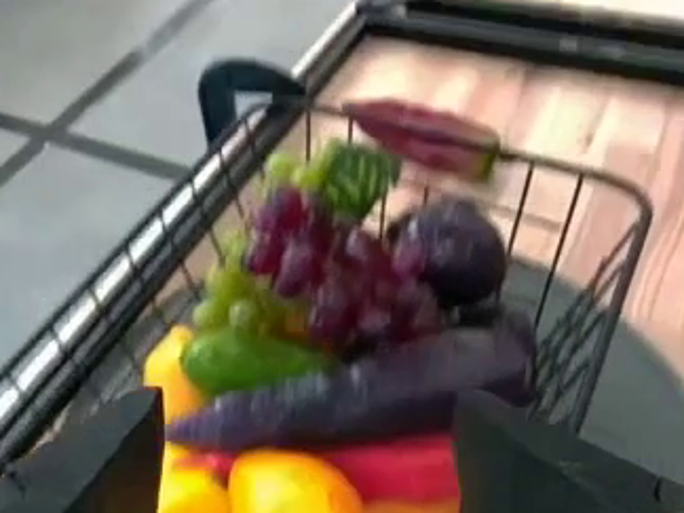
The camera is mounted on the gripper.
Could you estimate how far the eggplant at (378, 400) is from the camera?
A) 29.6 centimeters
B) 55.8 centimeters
A

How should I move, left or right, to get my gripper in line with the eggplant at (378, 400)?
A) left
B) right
B

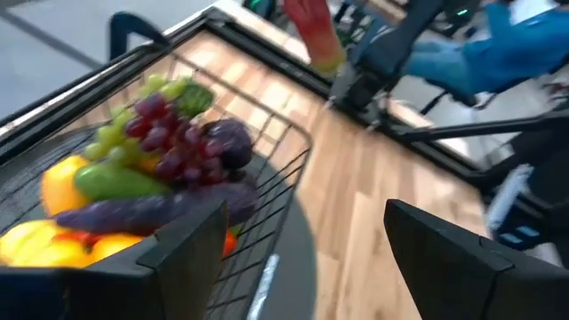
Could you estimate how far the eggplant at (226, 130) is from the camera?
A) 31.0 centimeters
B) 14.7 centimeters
A

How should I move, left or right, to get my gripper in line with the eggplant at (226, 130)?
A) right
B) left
B

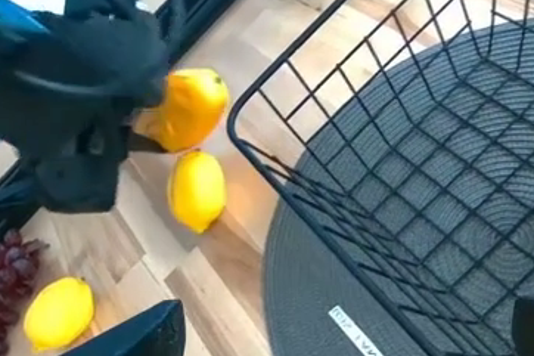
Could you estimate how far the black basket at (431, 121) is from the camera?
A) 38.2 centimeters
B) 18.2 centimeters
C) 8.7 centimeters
A

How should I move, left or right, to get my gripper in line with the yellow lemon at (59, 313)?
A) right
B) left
B

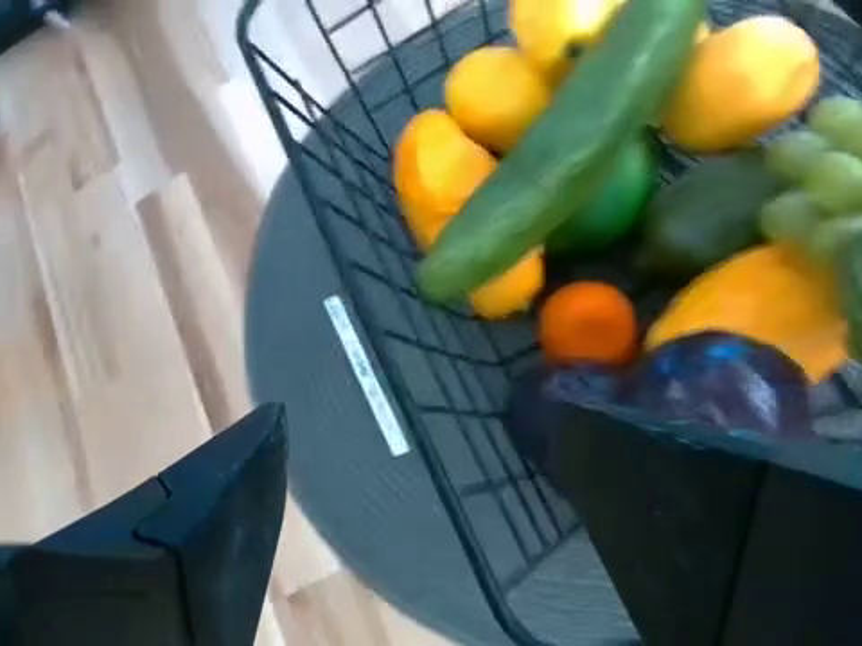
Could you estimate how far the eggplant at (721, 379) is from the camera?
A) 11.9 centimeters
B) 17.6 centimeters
B

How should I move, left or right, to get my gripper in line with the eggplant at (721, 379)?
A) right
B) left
A

